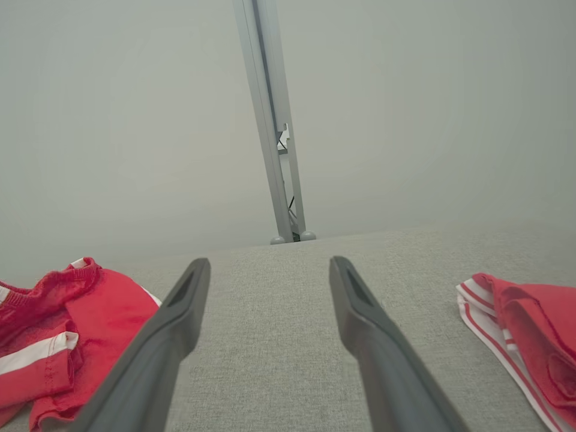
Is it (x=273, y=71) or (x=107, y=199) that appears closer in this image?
(x=273, y=71)

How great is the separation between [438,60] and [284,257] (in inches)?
19.90

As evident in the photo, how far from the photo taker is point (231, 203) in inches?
28.39

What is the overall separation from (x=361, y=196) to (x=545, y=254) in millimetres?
405

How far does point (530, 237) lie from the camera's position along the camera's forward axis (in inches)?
14.83

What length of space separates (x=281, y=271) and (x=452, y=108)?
52.1cm

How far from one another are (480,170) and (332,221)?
34.2 centimetres

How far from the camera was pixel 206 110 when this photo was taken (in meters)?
0.636

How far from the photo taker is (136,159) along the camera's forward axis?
0.676m

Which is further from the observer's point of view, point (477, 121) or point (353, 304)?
point (477, 121)

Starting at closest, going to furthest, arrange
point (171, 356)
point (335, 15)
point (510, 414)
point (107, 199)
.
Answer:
point (171, 356)
point (510, 414)
point (335, 15)
point (107, 199)

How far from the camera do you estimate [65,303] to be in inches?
12.87

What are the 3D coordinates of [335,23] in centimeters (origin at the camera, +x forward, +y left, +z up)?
(57.6, -9.1, 37.4)

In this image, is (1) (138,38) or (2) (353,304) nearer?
(2) (353,304)

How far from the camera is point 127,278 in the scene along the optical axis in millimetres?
382

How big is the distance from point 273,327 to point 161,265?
24.7 cm

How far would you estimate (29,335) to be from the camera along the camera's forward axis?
286mm

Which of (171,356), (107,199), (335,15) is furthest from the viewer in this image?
(107,199)

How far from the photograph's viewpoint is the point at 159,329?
0.072 metres

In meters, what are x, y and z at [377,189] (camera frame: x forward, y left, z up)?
(0.707, -0.205, 0.062)

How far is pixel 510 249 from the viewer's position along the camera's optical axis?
35.2cm

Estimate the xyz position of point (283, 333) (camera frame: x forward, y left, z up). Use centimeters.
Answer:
(26.4, 0.4, -10.4)

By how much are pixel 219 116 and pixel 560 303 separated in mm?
616
